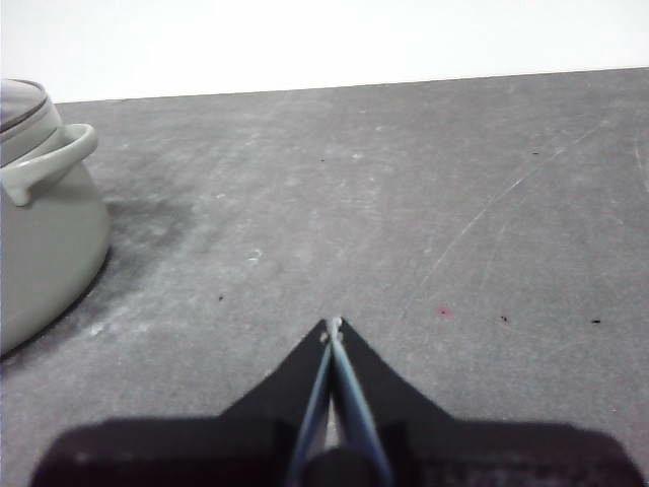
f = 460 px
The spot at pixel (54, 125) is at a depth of 0.313 m.
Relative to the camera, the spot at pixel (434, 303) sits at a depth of 0.305 m.
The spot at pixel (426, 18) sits 0.684 m from the camera.
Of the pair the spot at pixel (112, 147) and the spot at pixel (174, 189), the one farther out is the spot at pixel (112, 147).
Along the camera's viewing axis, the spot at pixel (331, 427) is 0.238 m out.
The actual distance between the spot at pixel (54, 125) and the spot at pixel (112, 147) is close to 0.339 m.
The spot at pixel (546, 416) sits 0.230 m from the camera.
